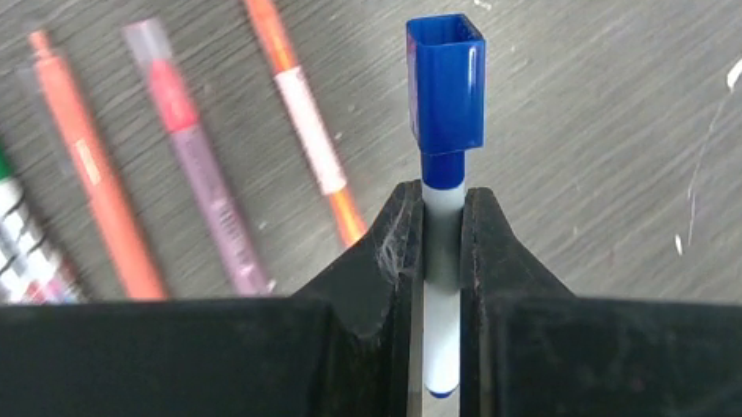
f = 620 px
What's the span of the blue cap along its longest direction?
=> 3.3 cm
Judging by the image, how wide do you think the blue cap is?
=> 1.4 cm
How far away from the viewer does the blue cap sit?
=> 11.3 cm
